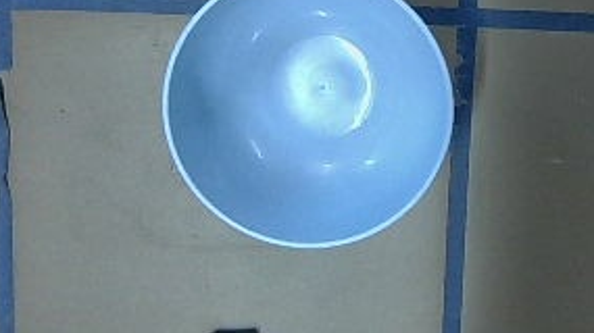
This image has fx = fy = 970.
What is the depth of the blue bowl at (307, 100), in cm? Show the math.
Real size: about 13.4 cm
Edge pixels: (163, 106), (451, 106)
Apparent size = 451 - 163 = 288 px
Distance from the camera = focal length * real size / apparent size = 970 * 13.4 / 288 = 45.1 cm
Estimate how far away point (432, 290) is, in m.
0.52
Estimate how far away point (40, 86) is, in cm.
50.7
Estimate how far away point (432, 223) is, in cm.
51.6
